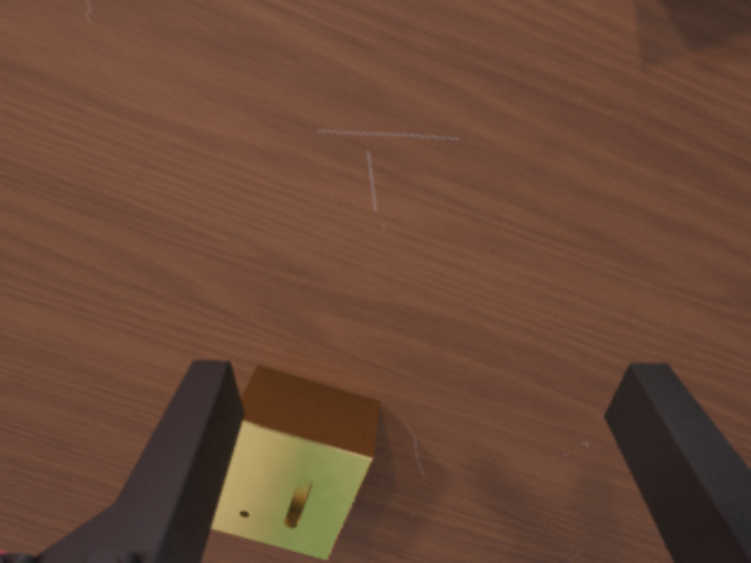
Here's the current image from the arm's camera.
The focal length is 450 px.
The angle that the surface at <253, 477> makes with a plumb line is 90°.
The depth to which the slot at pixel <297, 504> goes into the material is 0.8 centimetres.
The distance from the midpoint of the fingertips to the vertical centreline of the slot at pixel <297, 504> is 9.3 centimetres.
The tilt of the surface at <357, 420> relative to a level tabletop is 90°.
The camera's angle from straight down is 28°.
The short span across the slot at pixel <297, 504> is 0.5 centimetres.
